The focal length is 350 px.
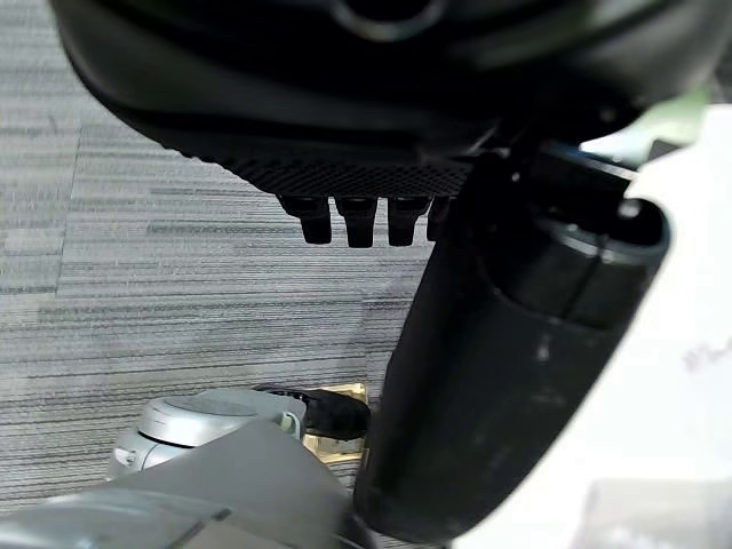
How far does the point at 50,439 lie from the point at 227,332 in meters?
0.28

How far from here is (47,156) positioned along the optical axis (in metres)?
0.59

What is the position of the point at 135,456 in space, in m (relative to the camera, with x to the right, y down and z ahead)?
(-0.181, 0.121, 0.255)

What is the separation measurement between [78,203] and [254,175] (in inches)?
28.11

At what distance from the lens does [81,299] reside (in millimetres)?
550

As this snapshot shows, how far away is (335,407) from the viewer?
55.2 cm

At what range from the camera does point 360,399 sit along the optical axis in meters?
0.58

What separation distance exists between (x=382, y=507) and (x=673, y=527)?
10.46 inches

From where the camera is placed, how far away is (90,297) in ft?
1.81

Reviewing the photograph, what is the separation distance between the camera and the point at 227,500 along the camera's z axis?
0.358 feet

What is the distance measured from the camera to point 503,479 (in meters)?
0.06

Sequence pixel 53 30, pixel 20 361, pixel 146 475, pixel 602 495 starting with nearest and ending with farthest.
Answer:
pixel 146 475 → pixel 602 495 → pixel 20 361 → pixel 53 30

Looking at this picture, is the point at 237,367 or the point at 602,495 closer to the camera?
the point at 602,495

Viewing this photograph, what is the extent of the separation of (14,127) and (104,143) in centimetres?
15.3

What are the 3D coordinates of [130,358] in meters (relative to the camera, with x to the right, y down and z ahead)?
(-0.392, 0.105, 0.542)

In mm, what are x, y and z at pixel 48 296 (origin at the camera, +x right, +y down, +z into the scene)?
(-524, 9, 542)

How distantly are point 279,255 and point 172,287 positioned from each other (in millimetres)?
180

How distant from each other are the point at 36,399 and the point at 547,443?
0.71 meters

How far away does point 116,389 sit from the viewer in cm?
52.9

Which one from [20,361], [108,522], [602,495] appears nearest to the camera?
[108,522]

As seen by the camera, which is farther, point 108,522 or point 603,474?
point 603,474

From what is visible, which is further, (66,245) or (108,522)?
(66,245)

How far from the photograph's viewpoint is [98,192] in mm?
594
